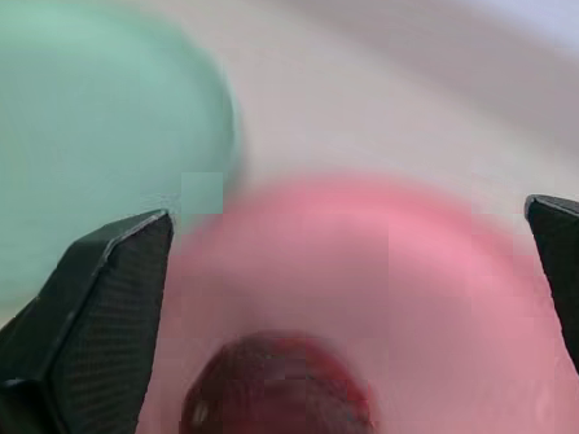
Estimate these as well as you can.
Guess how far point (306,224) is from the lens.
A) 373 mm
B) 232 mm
B
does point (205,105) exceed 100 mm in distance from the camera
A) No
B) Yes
B
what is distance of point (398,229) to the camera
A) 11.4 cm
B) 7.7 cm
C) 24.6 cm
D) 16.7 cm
C
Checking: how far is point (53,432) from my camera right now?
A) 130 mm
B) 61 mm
B
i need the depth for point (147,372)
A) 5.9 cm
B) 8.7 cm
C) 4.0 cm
B
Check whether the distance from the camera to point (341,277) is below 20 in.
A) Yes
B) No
A
